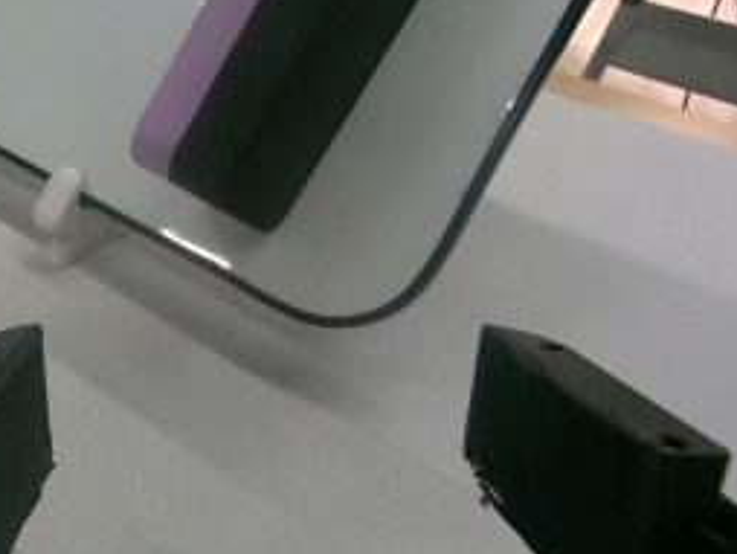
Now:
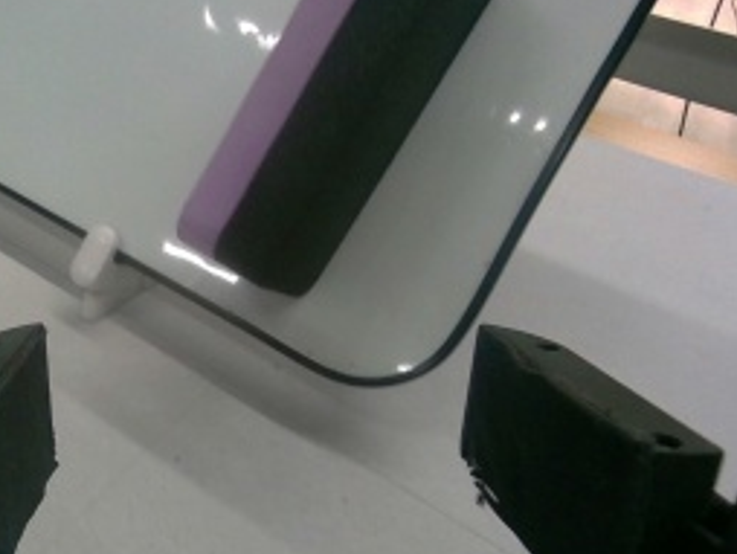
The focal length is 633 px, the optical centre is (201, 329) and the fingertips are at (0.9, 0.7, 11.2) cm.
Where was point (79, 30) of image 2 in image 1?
out of view
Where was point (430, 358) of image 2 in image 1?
[402, 294]
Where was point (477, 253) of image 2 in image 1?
[449, 186]
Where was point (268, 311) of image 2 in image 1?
[235, 251]
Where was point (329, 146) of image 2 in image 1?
[290, 64]
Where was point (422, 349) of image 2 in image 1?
[392, 285]
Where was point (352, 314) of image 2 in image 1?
[321, 254]
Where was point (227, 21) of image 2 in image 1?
out of view
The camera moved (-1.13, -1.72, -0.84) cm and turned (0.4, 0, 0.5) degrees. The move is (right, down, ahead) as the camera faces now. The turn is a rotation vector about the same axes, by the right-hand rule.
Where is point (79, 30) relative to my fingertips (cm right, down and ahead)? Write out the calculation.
Same point in image 1: out of view, so can't triangulate
Estimated depth ≈ 23.8 cm
Right of the camera = (x − centre x) × depth / focal length = (79 − 201) × 23.8 / 633 = -4.6 cm
Down from the camera = (y − centre y) × depth / focal length = (30 − 329) × 23.8 / 633 = -11.2 cm
From the fingertips = (right, down, depth) − fingertips = (-4.6, -11.2, 23.8) − (0.9, 0.7, 11.2) = (-5.5, -11.9, 12.6) cm
Would the fingertips close on that exact spot? no
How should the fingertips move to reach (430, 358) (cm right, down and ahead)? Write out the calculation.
Same point in image 1: (402, 294)
Lens distortion: small
Without the rotation = (402, 294) rotated by (-0.4, 0, -0.5) degrees = (402, 297)
Shift in y = 297 − 358 = -61 px
Pixels from centre = 297 − 329 = -32 px
Depth = (focal length × move down − pixels from centre × move ahead) / shift = (633 × (-1.72) − (-32) × (-0.84)) / (-61) = (-1088.76 − 26.88) / (-61) = -1115.64 / (-61) = 18.3 cm
Right of the camera = (x − centre x) × depth / focal length = (430 − 201) × 18.3 / 633 = 6.6 cm
Down from the camera = (y − centre y) × depth / focal length = (358 − 329) × 18.3 / 633 = 0.8 cm
From the fingertips = (right, down, depth) − fingertips = (6.6, 0.8, 18.3) − (0.9, 0.7, 11.2) = (5.7, 0.1, 7.1) cm
Would the fingertips close on that exact spot? no
